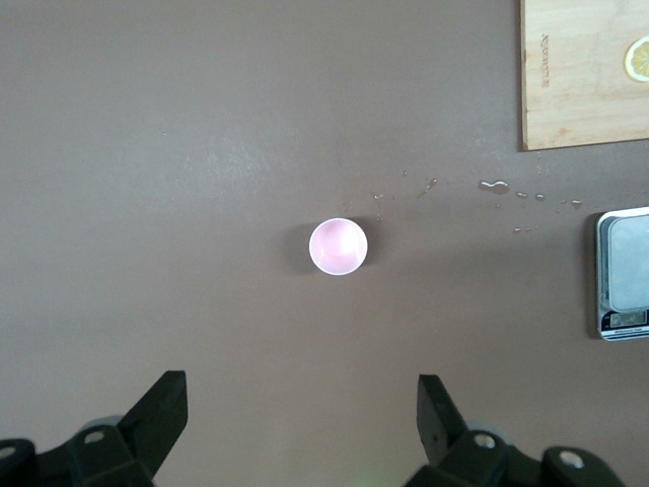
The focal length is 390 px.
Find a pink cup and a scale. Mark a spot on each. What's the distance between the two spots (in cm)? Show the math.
Pink cup: pixel (339, 242), depth ~ 60.2 cm
Scale: pixel (623, 230), depth ~ 56.0 cm
Gap across the image ~ 40.8 cm
Depth gap = 60.2 - 56.0 = 4.2 cm
Straight-line distance = sqrt(gap across the image**2 + depth gap**2) = sqrt(40.8**2 + 4.2**2) = 41.0 cm
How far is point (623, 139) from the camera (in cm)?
56.5
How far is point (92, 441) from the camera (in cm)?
10.5
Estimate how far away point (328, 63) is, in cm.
56.1
